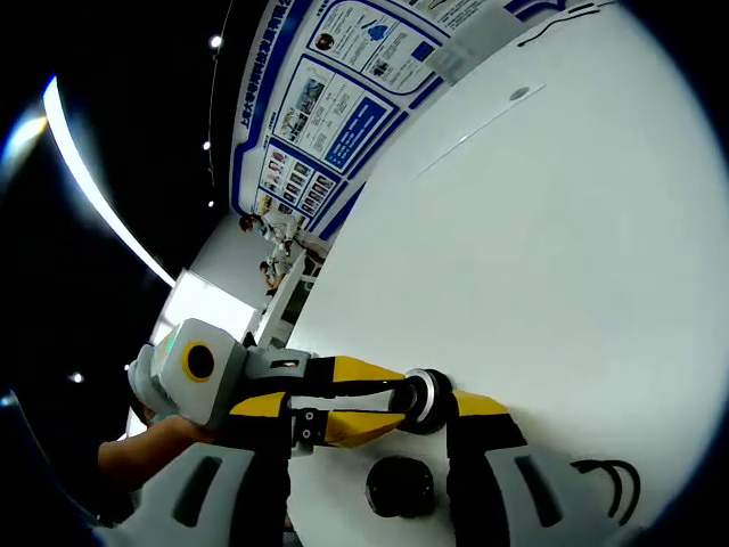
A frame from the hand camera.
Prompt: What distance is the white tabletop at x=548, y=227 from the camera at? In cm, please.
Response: about 12.4 centimetres

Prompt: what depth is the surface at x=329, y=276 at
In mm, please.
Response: about 606 millimetres

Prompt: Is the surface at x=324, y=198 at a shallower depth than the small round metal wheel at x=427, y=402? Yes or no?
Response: no

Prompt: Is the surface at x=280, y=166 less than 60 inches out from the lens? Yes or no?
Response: no

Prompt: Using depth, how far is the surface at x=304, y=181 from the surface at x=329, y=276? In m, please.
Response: about 2.709 metres

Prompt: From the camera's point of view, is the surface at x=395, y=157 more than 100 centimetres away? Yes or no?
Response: no

